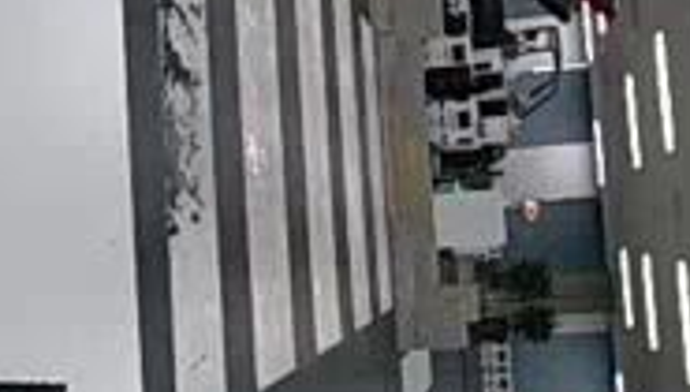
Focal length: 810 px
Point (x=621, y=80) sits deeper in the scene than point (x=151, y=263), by 8.94 m.
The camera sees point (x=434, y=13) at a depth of 6.87 m.
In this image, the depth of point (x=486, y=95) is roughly 9.74 m.
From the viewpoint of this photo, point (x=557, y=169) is 13.39 m away.
